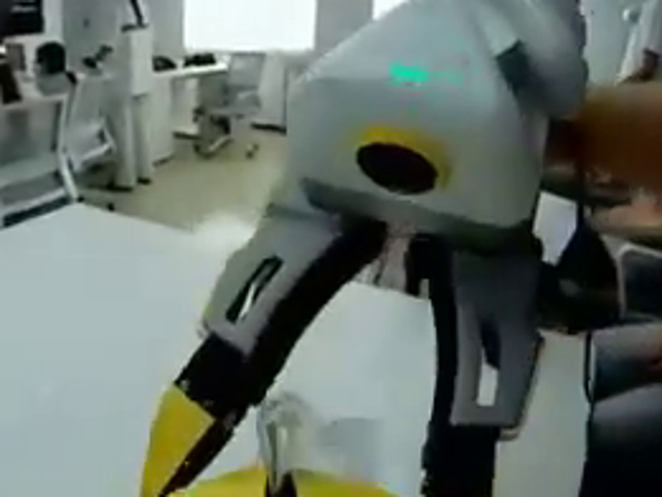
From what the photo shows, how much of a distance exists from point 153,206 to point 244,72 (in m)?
1.83

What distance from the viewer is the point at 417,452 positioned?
58.3cm

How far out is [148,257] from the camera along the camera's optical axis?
100.2 centimetres

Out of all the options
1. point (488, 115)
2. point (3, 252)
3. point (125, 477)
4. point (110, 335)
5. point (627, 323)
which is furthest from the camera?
point (627, 323)

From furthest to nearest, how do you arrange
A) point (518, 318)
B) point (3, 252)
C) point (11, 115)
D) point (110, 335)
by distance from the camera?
1. point (11, 115)
2. point (3, 252)
3. point (110, 335)
4. point (518, 318)

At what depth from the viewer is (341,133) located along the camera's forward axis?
0.458 feet

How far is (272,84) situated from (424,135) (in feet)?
16.35

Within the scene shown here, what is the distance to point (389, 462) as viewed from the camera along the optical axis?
0.57m

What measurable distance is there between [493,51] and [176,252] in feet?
3.18

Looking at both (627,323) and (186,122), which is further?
(186,122)

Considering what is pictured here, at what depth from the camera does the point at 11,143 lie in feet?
6.91

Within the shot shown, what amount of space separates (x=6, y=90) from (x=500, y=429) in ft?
8.55

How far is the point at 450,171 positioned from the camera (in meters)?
0.14

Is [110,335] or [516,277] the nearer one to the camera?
[516,277]

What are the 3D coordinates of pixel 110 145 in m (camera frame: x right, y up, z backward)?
(-1.453, 0.675, -3.298)

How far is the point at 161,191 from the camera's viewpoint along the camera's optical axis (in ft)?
12.56

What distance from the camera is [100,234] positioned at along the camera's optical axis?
3.598 feet

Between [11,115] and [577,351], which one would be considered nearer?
[577,351]

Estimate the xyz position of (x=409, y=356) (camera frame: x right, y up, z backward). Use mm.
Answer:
(115, -155, -762)

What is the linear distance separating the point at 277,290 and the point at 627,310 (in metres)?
1.72

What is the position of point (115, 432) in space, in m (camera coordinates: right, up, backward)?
(-0.248, -0.220, -0.569)

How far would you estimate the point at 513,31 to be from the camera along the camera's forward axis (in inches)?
5.44

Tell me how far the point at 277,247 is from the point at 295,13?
17.565 feet
